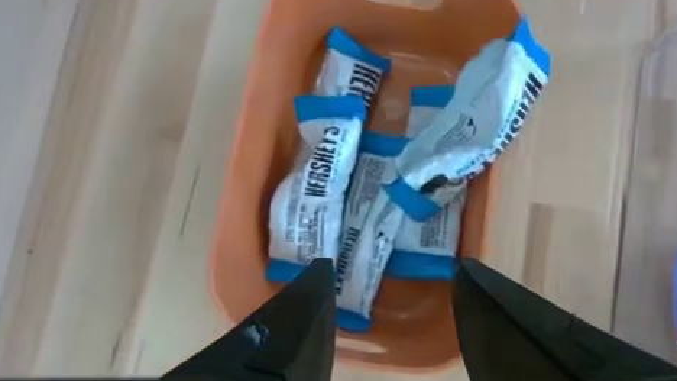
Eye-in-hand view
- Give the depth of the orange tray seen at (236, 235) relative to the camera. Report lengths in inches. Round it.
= 7
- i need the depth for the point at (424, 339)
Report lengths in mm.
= 180
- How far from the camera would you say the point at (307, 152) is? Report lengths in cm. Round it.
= 20
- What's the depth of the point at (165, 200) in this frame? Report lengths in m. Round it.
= 0.24
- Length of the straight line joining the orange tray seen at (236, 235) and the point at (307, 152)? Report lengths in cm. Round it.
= 5
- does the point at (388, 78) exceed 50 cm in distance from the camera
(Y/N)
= N
